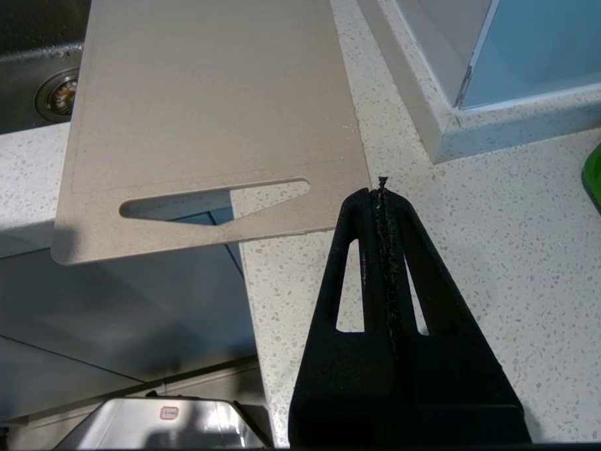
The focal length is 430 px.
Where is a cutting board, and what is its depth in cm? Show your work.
Location: (215, 110)
Edge pixels: (72, 123), (348, 87)
Size in the image = √((348 − 72)² + (123 − 87)²) = 278 px
True size ≈ 24.3 cm
Distance from the camera = focal length × true size ÷ size in the image = 430 × 24.3 ÷ 278 = 37.6 cm
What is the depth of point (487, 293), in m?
0.294
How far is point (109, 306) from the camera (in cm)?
52.1
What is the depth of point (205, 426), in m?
0.794
